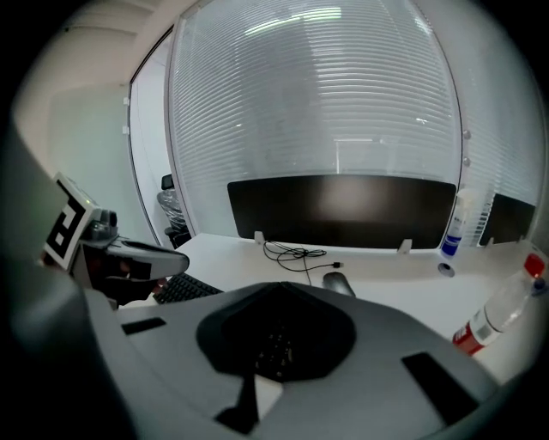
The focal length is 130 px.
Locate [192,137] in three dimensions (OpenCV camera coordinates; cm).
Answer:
(-39.6, -38.7, 48.6)

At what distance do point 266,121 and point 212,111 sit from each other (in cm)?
26.3

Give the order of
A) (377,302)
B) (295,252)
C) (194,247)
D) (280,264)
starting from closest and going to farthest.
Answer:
(377,302), (280,264), (295,252), (194,247)

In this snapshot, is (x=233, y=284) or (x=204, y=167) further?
(x=204, y=167)

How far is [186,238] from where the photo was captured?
1.32 m

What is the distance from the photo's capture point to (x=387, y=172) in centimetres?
31.0

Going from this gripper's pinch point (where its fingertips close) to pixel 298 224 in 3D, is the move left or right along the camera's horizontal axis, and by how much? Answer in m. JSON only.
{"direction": "right", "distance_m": 0.081}

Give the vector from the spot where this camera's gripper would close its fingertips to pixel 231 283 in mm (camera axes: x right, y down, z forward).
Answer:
(-126, 132, 238)

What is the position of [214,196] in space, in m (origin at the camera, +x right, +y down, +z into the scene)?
(-0.294, -0.108, 0.566)

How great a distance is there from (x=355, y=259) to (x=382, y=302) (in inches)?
6.44

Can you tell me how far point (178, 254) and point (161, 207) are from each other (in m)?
1.57

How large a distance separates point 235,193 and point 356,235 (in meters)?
0.45

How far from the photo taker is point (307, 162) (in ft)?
1.27

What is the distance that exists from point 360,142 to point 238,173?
0.43m

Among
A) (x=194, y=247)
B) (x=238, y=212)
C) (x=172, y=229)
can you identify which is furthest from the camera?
(x=172, y=229)

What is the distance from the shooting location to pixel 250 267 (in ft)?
1.31

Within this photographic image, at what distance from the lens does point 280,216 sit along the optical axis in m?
0.44

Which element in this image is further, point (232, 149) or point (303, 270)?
point (232, 149)

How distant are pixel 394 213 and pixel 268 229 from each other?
425 millimetres

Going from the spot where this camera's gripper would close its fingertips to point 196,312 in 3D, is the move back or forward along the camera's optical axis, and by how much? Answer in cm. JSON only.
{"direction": "back", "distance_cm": 5.5}

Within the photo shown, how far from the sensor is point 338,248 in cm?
43.3

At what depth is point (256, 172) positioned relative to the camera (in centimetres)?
45.3

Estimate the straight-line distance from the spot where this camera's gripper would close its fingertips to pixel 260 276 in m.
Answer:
0.28

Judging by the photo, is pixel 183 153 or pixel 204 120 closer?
pixel 204 120

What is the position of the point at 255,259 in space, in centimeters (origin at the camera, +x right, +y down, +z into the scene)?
(-7.5, 14.0, 43.4)

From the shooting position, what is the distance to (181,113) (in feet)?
1.50

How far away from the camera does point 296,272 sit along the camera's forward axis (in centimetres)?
36.1
